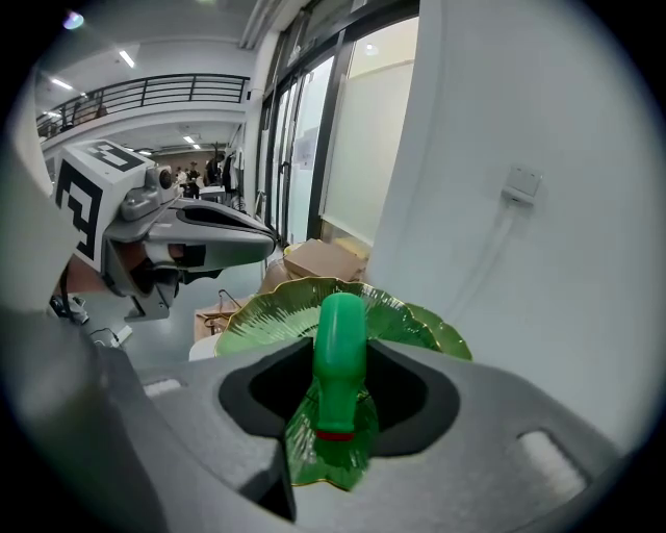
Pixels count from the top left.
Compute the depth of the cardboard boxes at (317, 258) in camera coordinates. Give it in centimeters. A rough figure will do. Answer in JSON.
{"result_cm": 64}

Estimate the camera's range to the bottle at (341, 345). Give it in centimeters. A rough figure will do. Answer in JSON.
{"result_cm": 10}

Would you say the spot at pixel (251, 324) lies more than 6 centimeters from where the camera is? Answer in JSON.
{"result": true}

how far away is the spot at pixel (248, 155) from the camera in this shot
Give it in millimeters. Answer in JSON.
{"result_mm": 2620}

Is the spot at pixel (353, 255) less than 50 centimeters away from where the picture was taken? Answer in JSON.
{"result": false}

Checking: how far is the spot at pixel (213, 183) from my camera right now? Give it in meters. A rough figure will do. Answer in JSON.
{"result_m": 2.79}

